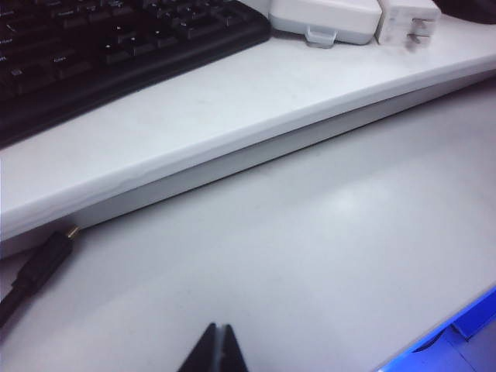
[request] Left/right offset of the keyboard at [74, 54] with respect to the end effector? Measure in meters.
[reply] Left 0.104 m.
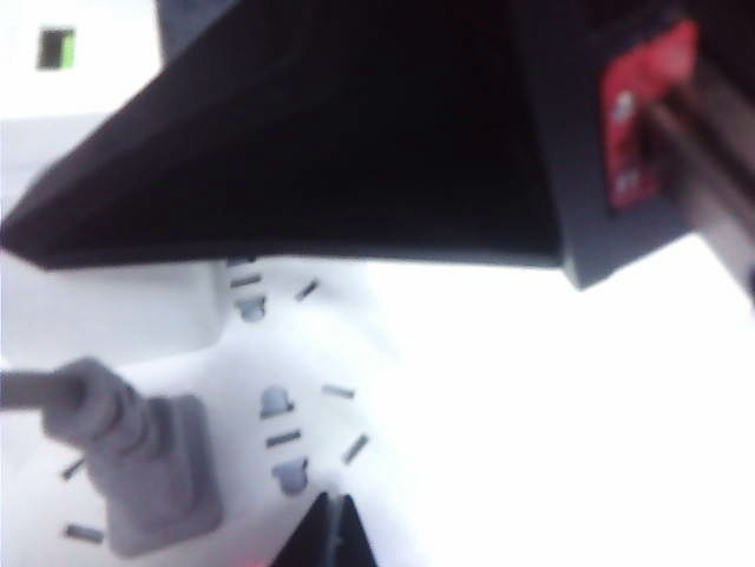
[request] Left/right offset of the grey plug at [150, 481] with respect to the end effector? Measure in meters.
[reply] Left 0.032 m.
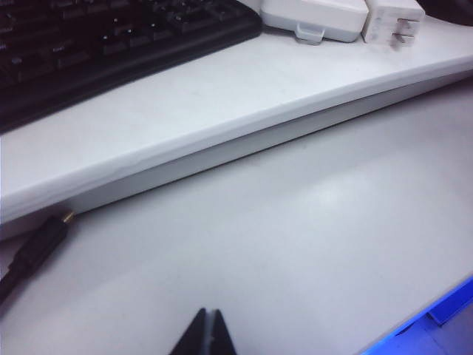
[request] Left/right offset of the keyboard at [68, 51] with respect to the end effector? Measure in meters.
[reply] Left 0.102 m.
